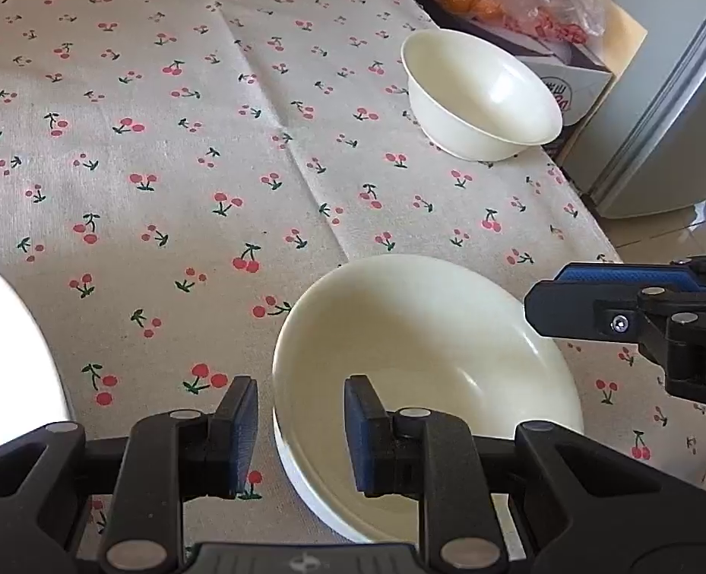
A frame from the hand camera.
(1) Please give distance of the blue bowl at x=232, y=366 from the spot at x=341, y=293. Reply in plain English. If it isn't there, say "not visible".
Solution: not visible
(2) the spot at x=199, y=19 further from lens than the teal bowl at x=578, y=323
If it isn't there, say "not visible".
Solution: not visible
(3) Camera-to-cream bowl at x=428, y=349 range? Reply in plain English. If it isn't there, say "not visible".
Solution: Roughly 19.7 centimetres.
